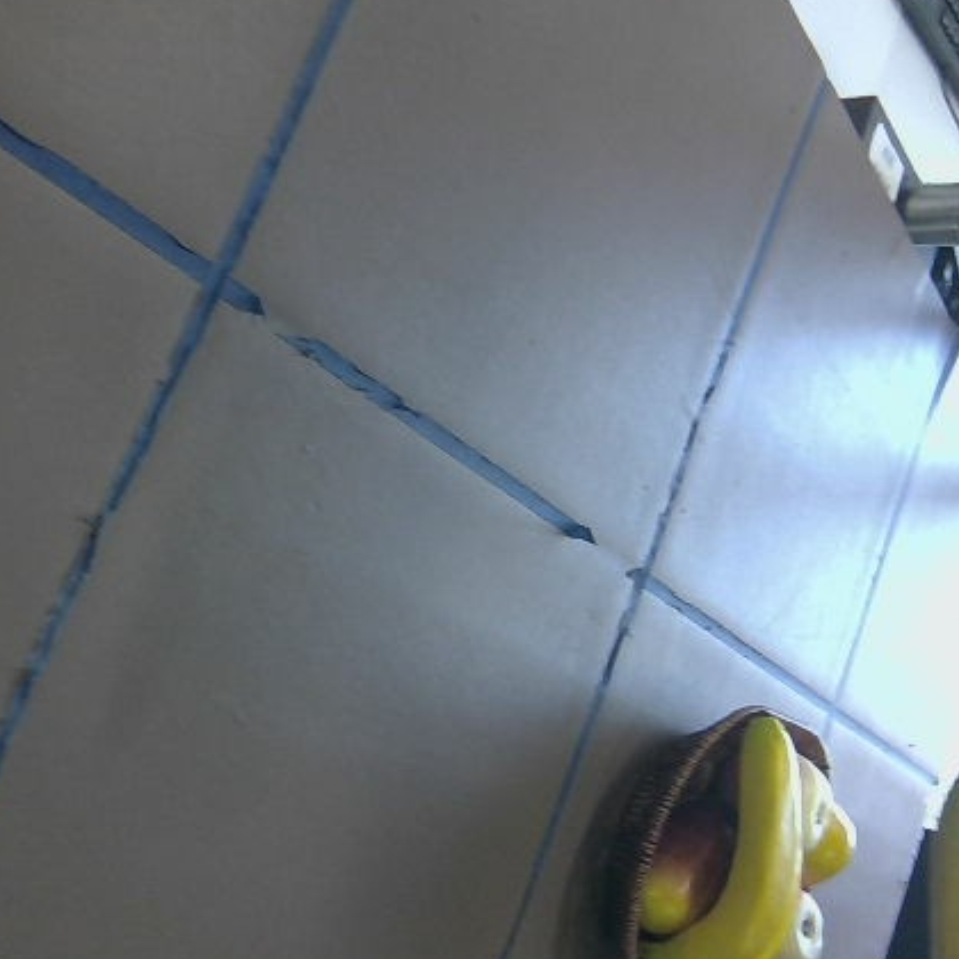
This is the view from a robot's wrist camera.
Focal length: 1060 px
Please report the distance between the lens and the apple located at 686,877.
A) 0.243 m B) 0.703 m C) 0.494 m D) 0.347 m
Answer: B
Any idea how wide the apple located at 686,877 is?
A) 0.049 m B) 0.108 m
Answer: A
If you measured the apple located at 686,877 with a tape, what would you get along its longest side?
A) 0.022 m B) 0.095 m C) 0.036 m D) 0.058 m
Answer: B
